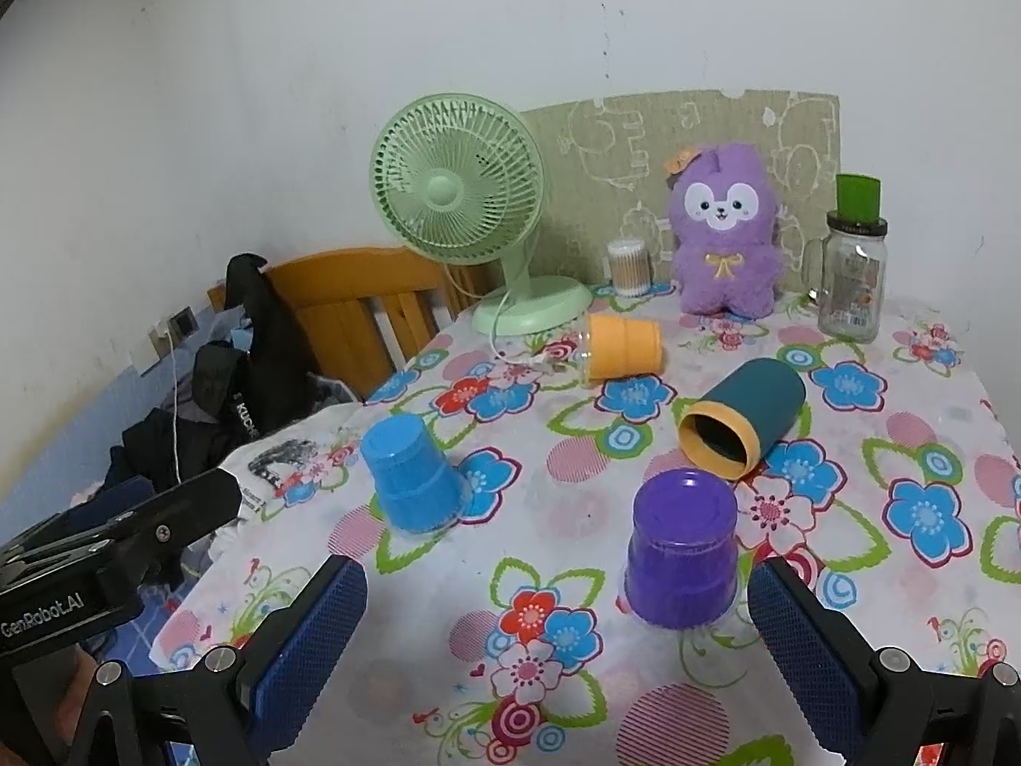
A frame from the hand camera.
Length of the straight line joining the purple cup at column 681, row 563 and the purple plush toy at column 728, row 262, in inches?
16.2 in
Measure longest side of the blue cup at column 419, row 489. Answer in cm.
9.3 cm
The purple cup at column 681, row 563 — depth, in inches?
8.4 in
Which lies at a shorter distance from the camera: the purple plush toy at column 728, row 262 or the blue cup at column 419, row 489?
the blue cup
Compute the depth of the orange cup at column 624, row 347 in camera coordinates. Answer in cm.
43.3 cm
